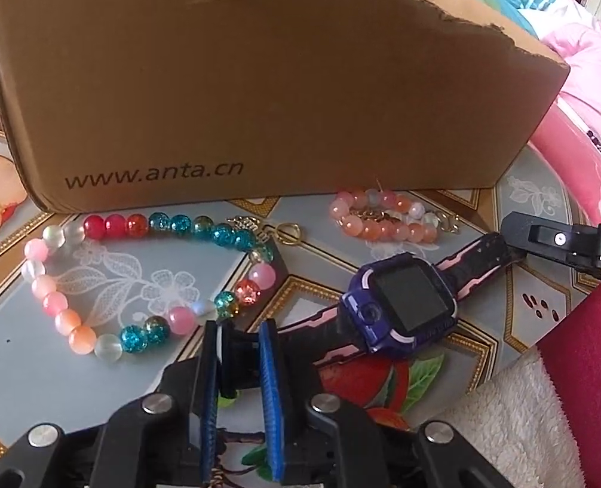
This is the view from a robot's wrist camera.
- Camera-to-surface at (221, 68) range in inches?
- 4.7 inches.
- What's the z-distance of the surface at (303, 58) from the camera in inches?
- 4.9 inches.
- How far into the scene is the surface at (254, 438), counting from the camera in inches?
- 4.3 inches.
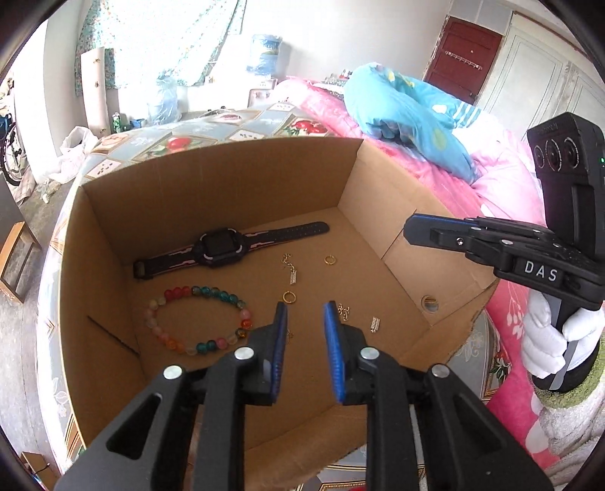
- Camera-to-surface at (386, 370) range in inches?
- 2.6 inches.
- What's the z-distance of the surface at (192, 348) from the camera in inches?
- 6.7 inches.
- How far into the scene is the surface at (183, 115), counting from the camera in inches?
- 59.1 inches.
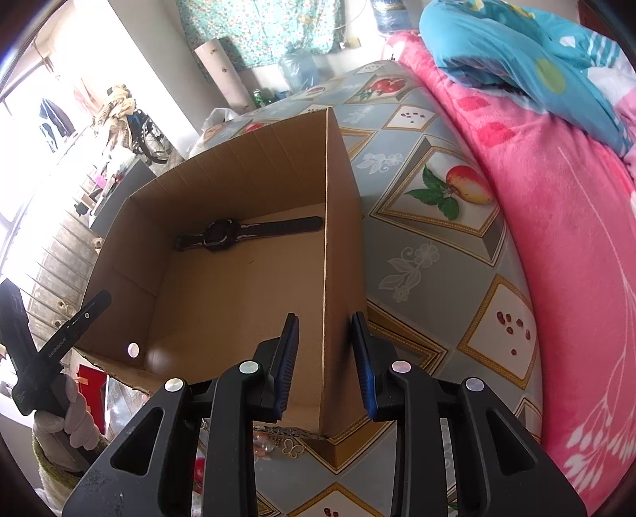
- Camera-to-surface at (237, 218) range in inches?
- 11.7 inches.
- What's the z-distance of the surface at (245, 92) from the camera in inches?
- 61.8 inches.
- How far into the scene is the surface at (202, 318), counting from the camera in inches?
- 9.7 inches.
